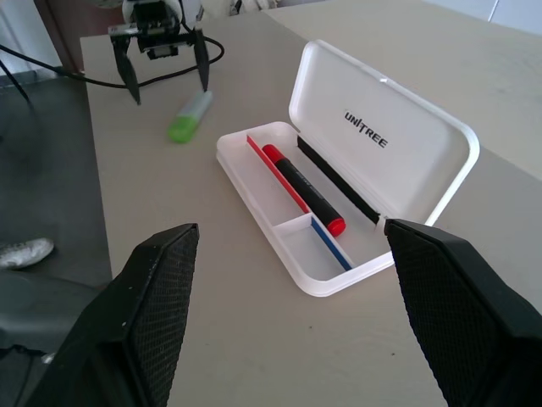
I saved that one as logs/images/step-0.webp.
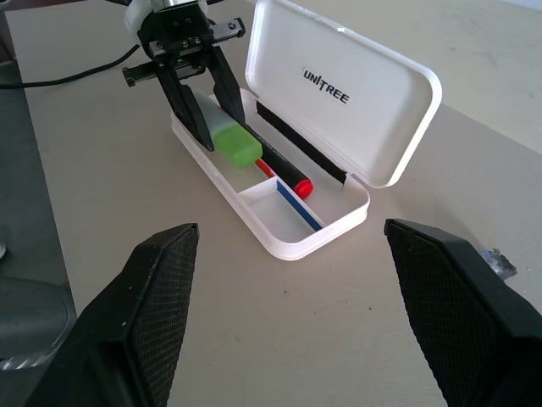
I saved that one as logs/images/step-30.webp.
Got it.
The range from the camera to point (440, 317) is three inches.
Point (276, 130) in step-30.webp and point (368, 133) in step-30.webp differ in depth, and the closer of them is point (368, 133) in step-30.webp.
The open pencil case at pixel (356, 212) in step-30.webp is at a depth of nine inches.
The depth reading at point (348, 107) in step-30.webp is ten inches.
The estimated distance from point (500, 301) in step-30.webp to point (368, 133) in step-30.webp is eight inches.
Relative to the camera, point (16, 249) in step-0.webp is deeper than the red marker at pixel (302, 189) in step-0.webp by thirty-one inches.
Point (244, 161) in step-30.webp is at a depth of ten inches.
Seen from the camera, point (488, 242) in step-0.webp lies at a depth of ten inches.
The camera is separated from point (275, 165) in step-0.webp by twelve inches.
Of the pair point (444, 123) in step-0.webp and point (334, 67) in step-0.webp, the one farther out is point (334, 67) in step-0.webp.
